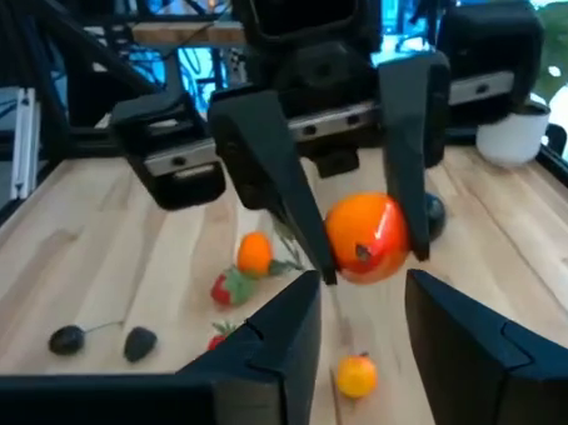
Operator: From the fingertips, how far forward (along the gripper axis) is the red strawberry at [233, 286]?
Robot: 226 millimetres.
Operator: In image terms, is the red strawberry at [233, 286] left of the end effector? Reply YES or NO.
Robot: YES.
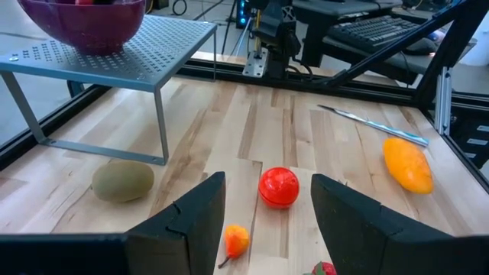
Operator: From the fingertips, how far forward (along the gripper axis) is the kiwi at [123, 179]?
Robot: 166 millimetres.
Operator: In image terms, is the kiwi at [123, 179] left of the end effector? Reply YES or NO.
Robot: YES.
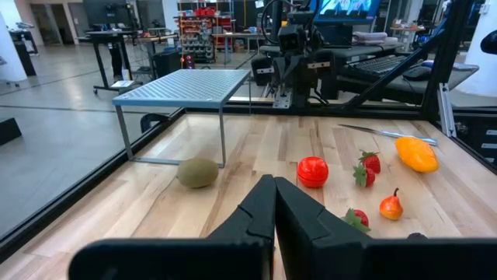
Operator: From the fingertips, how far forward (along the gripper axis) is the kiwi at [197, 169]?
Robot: 258 millimetres.
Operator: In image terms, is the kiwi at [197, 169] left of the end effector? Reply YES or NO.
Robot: YES.
